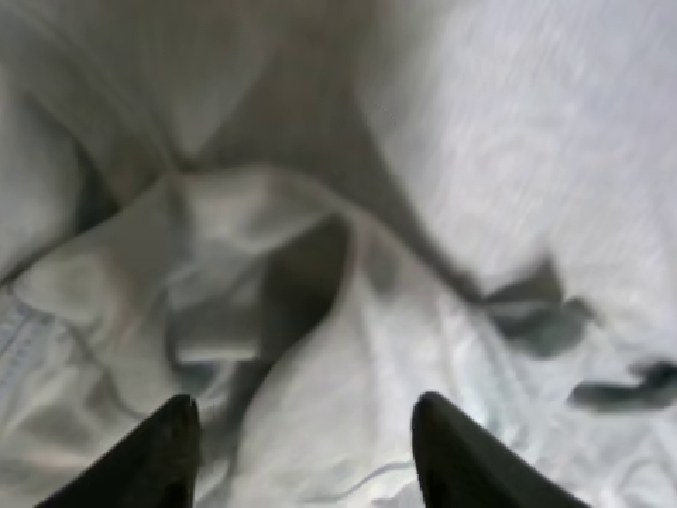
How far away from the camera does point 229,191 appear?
131 mm

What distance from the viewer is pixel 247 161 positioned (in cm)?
13.4

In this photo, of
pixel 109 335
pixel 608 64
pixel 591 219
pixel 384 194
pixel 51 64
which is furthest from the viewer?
pixel 591 219

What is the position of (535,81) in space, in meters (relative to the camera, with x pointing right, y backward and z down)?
(0.070, -0.169, -0.062)

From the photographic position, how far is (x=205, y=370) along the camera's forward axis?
0.15 meters

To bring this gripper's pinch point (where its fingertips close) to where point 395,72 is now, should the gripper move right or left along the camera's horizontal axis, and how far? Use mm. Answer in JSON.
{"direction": "right", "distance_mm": 25}

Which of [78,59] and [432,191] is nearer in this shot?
[78,59]

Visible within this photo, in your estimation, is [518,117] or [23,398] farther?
[518,117]

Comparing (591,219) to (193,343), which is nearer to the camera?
(193,343)

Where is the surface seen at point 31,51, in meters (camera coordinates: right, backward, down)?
(-0.073, -0.104, -0.048)

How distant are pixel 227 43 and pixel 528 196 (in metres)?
0.13

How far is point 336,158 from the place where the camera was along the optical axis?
146 mm

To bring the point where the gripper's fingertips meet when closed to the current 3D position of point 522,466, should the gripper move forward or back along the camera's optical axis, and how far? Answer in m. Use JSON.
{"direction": "back", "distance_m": 0.029}

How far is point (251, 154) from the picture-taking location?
0.438ft

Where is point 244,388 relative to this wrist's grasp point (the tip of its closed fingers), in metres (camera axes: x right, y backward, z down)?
(-0.025, -0.060, 0.012)

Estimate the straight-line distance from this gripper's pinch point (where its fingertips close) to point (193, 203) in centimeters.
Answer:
6.8

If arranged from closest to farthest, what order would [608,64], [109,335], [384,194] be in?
[109,335] → [384,194] → [608,64]

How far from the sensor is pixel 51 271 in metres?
0.12

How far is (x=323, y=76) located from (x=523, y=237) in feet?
0.36

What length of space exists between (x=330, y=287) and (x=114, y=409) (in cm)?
7.9

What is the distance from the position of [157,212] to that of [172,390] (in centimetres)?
5.8

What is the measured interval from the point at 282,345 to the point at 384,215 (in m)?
0.06

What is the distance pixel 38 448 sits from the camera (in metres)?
0.13

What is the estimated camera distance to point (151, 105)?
0.389 ft

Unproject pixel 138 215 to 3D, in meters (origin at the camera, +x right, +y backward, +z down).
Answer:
(-0.056, -0.125, -0.011)

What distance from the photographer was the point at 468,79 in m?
0.16

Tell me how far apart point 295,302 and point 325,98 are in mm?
66
